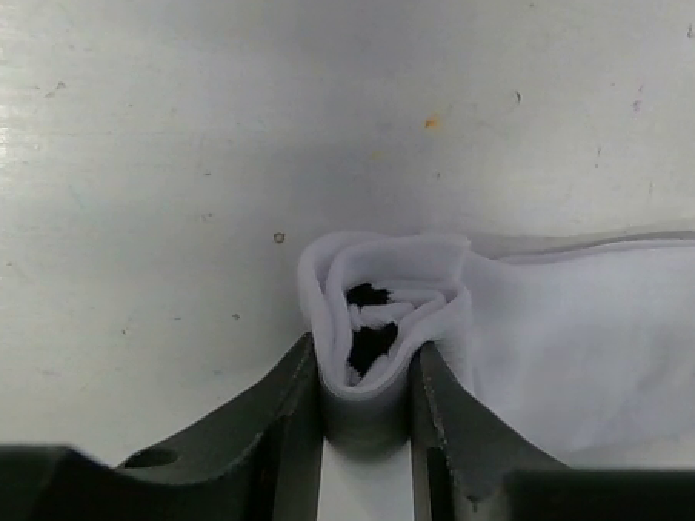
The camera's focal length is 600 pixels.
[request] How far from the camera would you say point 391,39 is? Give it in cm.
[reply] 12.5 centimeters.
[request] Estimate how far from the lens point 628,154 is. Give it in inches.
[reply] 6.2 inches.
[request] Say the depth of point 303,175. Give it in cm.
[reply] 13.5 centimeters.
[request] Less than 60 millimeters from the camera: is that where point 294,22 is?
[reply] No.
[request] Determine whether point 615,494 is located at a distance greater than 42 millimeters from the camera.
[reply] No.
